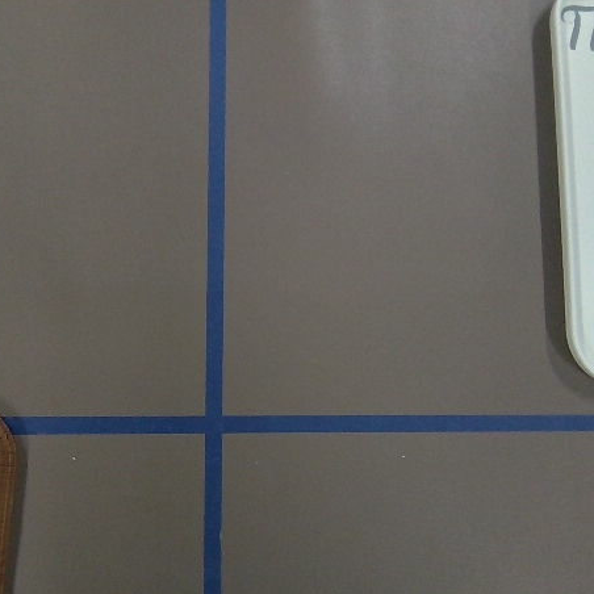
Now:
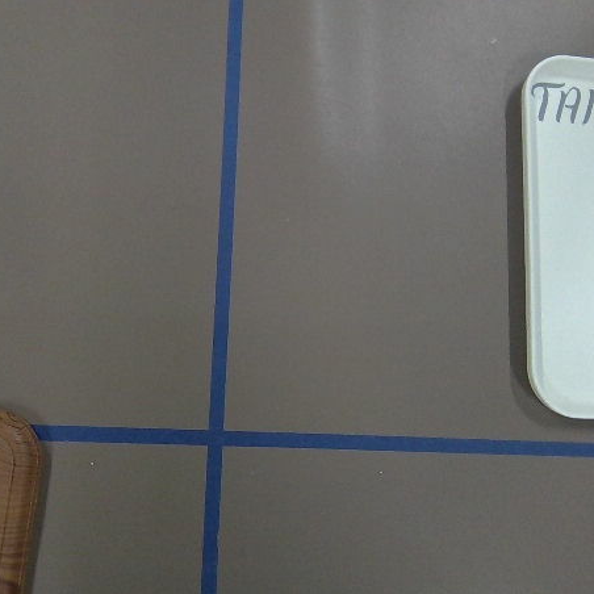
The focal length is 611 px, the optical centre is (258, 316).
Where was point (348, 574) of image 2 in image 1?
[370, 573]
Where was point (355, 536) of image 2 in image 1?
[376, 530]
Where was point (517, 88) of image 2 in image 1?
[544, 12]
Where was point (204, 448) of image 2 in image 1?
[201, 437]
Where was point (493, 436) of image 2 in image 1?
[530, 411]
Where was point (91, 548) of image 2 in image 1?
[77, 554]
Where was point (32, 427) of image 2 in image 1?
[3, 420]
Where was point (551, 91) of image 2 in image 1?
[583, 15]
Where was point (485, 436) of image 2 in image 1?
[521, 412]
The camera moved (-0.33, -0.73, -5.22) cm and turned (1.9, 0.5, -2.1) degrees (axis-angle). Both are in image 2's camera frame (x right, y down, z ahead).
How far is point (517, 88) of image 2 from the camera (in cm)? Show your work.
In image 1: (544, 12)
Lens distortion: small
With the camera's turn undone = (544, 12) rotated by (-1.9, -0.5, 2.1) degrees = (544, 48)
Disparity in y = 48 - 88 = -40 px
Pixels from centre = 48 - 316 = -268 px
Depth = (focal length · move down - pixels from centre · move ahead) / disparity = (611 · (-0.73) - (-268) · (-5.22)) / (-40) = (-446.03 - 1398.96) / (-40) = -1844.99 / (-40) = 46.1 cm
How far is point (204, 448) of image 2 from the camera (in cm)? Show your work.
In image 1: (201, 437)
Lens distortion: small
With the camera's turn undone = (201, 437) rotated by (-1.9, -0.5, 2.1) degrees = (190, 456)
Disparity in x = 190 - 204 = -14 px
Pixels from centre = 190 - 258 = -68 px
Depth = (focal length · move right - pixels from centre · move ahead) / disparity = (611 · (-0.33) - (-68) · (-5.22)) / (-14) = (-201.63 - 354.96) / (-14) = -556.59 / (-14) = 39.8 cm
